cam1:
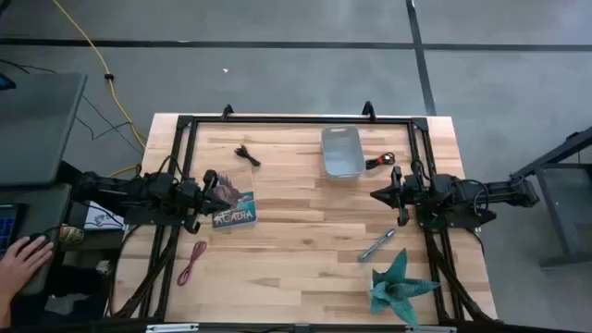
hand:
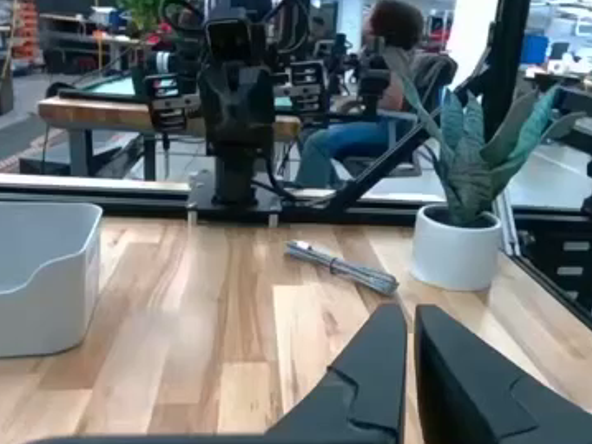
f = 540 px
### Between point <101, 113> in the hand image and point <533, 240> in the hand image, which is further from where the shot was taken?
point <101, 113> in the hand image

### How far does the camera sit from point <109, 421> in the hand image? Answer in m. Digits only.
0.371

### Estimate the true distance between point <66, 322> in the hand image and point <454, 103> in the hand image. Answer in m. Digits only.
0.468

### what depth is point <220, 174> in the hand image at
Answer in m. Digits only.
0.758

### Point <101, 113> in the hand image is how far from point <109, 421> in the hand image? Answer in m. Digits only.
1.468

